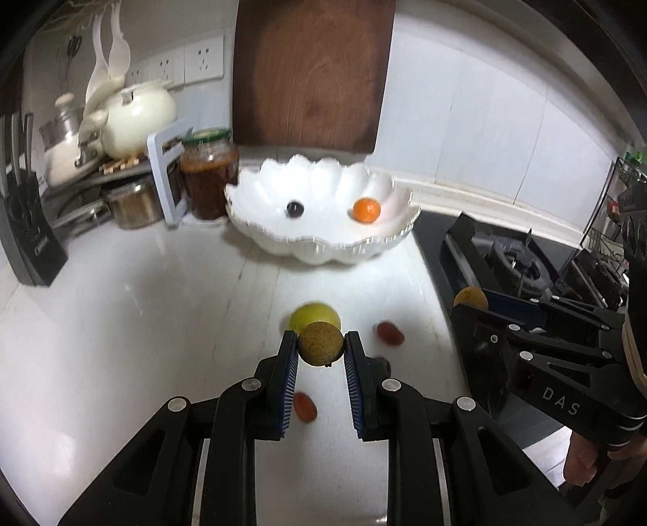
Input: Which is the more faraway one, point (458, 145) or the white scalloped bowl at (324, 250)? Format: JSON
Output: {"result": "point (458, 145)"}
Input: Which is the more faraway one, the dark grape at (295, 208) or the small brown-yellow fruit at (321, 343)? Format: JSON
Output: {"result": "dark grape"}
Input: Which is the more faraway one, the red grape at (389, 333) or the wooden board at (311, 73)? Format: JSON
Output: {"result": "wooden board"}
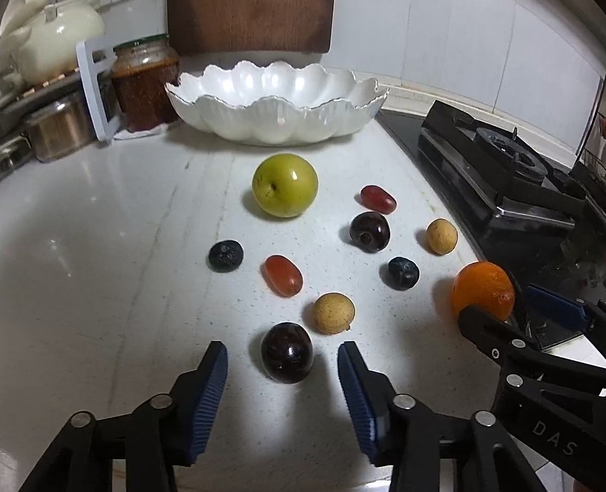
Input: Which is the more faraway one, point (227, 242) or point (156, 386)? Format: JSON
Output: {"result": "point (227, 242)"}
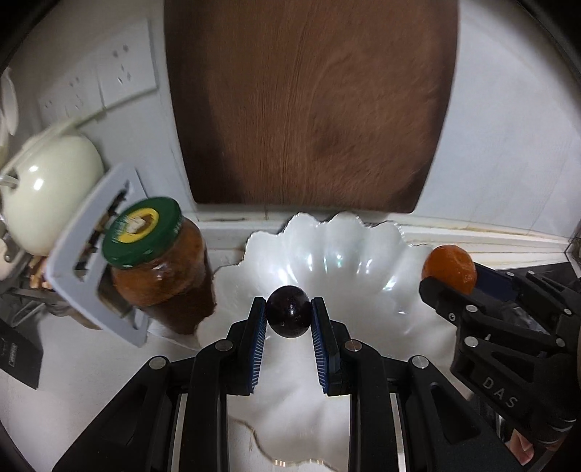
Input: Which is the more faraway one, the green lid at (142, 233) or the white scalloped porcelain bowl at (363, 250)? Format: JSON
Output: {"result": "white scalloped porcelain bowl"}
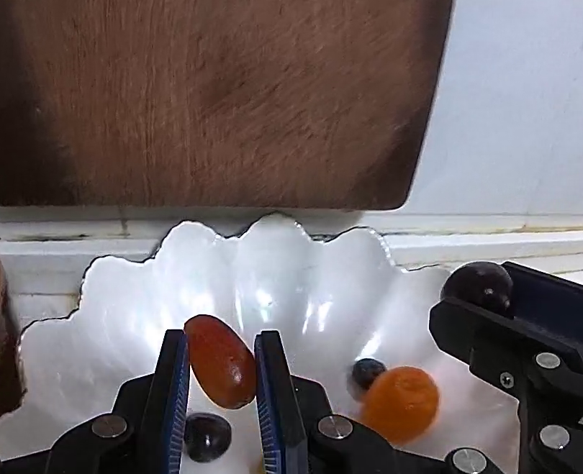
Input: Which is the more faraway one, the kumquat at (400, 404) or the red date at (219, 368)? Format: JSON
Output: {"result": "kumquat"}
